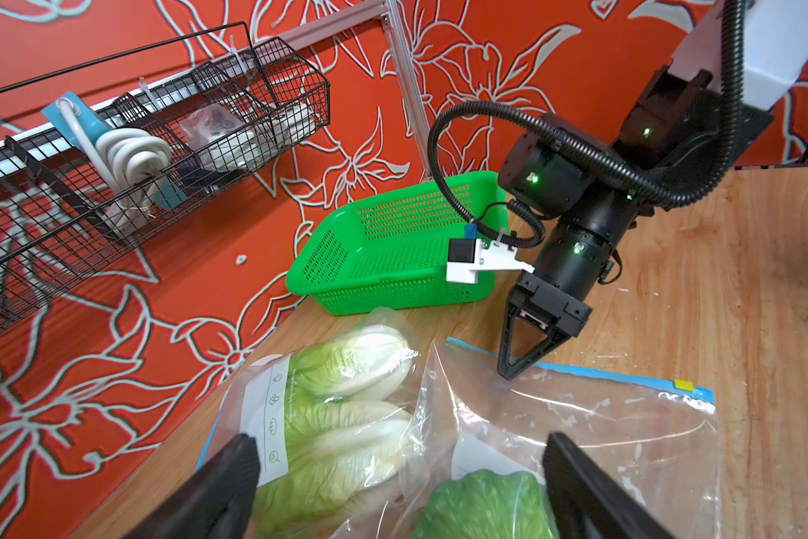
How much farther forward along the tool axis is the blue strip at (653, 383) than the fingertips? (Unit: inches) 6.8 in
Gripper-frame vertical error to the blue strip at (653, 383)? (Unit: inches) 5.9 in down
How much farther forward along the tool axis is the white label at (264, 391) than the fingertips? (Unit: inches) 7.5 in
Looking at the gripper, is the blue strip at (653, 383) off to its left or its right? Right
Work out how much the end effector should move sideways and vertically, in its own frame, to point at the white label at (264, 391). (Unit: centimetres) 15.2 cm left / 17.9 cm down
